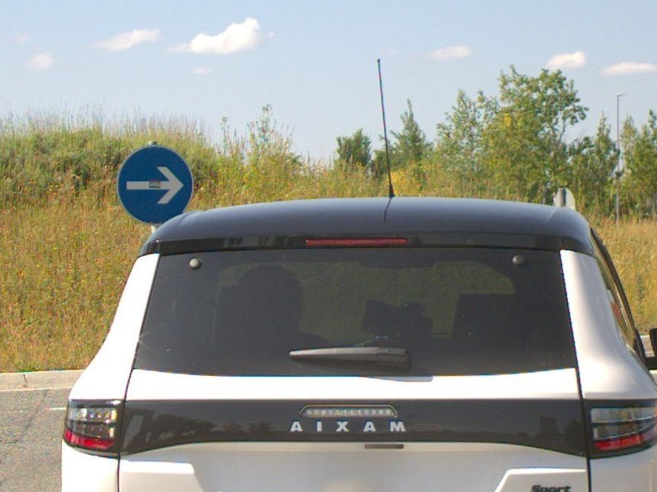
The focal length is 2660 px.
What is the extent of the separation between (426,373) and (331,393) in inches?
8.5

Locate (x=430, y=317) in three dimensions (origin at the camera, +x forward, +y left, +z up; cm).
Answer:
(604, -23, -16)

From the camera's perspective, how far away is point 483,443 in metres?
5.94

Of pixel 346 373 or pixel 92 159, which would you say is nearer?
pixel 346 373

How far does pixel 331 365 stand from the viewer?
19.5ft

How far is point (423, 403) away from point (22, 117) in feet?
70.1

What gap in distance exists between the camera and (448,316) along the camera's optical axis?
5969 mm

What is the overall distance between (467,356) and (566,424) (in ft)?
0.87

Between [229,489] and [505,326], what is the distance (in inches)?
28.3

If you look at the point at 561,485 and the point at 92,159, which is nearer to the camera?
the point at 561,485

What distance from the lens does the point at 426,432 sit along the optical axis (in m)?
5.89

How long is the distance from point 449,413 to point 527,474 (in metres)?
0.22

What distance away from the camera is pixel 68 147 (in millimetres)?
26927

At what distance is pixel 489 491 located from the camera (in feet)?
19.4

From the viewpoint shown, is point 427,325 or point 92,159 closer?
point 427,325

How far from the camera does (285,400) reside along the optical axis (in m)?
5.93

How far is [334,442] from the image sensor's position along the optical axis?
5.83m

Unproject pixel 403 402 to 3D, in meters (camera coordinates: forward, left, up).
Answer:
(5.92, -0.17, -0.35)

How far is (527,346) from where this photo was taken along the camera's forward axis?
5937 millimetres

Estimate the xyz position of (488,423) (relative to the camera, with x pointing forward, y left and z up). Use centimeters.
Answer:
(587, -35, -39)

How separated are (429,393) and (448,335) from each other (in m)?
0.14
